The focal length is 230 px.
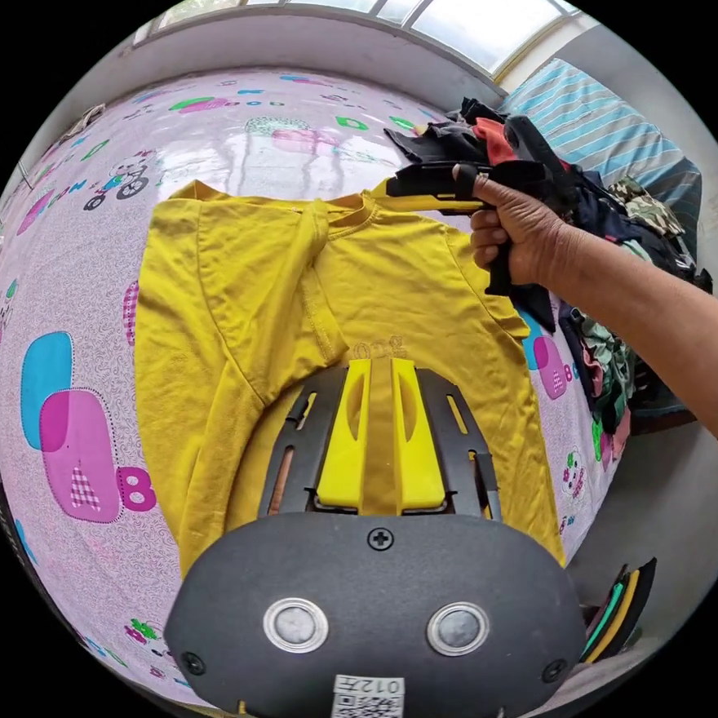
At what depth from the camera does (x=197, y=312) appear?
163mm

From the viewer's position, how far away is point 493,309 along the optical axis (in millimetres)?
275

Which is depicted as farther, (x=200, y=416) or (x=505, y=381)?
(x=505, y=381)

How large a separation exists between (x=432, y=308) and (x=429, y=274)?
0.05 meters

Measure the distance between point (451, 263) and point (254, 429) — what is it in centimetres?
30.3

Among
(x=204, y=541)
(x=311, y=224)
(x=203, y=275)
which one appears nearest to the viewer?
(x=204, y=541)

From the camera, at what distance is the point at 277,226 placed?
0.684ft

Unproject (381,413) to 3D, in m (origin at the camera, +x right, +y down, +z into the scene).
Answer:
(0.019, 0.046, 0.192)

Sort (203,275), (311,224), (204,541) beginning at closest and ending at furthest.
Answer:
(204,541) → (203,275) → (311,224)

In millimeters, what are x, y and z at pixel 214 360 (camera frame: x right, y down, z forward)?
(-112, 0, 159)

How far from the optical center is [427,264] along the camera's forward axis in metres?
0.27

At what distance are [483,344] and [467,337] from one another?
1.10 inches

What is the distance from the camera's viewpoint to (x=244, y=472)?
144 millimetres

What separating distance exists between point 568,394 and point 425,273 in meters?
0.38

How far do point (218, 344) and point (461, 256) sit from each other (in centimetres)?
32.1

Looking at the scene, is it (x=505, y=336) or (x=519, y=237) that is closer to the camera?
(x=519, y=237)

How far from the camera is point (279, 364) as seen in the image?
0.17 m

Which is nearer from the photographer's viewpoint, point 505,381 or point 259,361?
point 259,361

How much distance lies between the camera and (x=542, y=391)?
0.967 feet

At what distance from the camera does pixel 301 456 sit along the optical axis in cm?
7.2

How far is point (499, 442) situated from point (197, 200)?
1.456ft

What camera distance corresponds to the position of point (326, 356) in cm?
18.9

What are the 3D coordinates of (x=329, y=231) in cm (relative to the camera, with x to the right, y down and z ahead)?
(-3.4, -14.0, 23.0)
